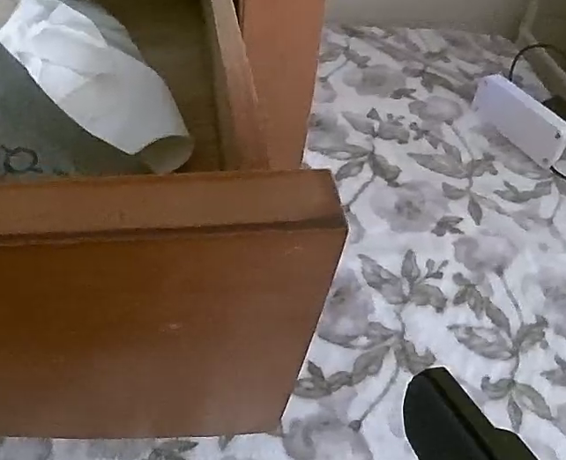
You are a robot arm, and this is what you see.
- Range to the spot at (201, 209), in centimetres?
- Close to 11.7 centimetres.
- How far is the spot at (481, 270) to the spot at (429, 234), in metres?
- 0.056 metres or so.
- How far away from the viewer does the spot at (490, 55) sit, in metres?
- Depth: 0.673 metres.
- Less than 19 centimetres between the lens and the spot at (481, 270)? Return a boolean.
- False
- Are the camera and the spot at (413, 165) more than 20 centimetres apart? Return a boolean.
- True
